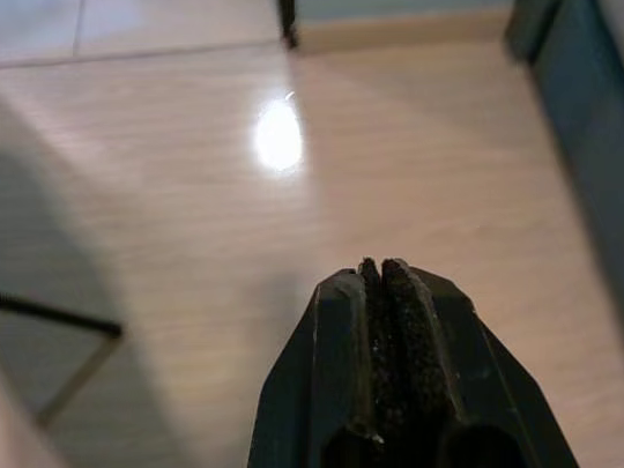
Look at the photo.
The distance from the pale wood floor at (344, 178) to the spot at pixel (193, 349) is 15.7 inches.
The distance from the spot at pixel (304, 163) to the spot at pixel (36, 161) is 20.3 inches.
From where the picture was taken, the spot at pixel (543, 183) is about 33.4 inches away.
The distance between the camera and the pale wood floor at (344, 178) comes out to 34.3 inches.
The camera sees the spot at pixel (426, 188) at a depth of 33.5 inches.
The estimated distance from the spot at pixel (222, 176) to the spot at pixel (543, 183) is 23.4 inches.
